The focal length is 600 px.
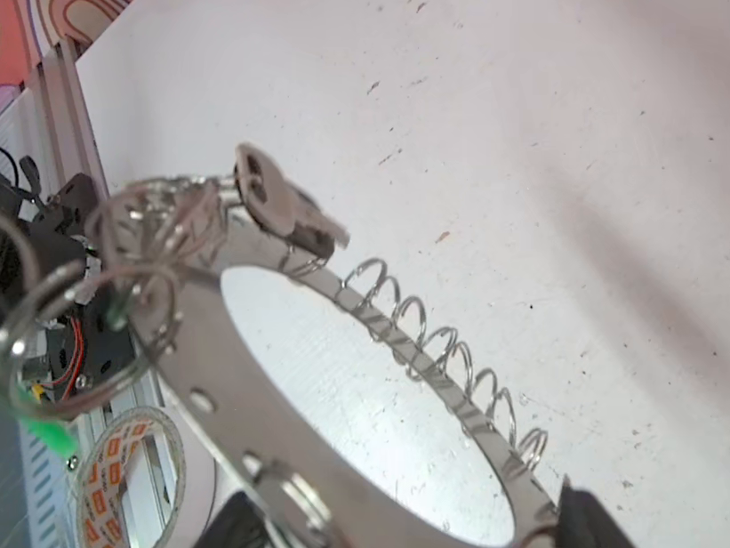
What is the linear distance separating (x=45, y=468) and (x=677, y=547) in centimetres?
40.9

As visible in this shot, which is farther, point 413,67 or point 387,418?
point 413,67

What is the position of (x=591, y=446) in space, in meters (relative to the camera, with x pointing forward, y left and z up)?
(0.281, -0.105, -0.072)

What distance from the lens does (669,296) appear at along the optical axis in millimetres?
278

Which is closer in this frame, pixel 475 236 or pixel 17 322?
pixel 17 322

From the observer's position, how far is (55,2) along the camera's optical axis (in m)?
0.632

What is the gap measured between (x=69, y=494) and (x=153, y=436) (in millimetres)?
72

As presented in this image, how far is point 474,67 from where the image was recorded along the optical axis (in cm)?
36.8

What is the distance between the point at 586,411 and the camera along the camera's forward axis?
0.286 metres

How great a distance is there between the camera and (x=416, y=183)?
368mm

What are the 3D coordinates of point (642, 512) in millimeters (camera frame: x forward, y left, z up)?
(264, -120, -94)

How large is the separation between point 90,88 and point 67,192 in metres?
0.121

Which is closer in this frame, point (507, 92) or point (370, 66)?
point (507, 92)

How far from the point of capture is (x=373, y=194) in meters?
0.384

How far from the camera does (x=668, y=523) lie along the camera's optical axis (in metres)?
0.259

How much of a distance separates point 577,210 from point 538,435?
0.108 metres

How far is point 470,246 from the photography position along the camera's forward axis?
33.8cm
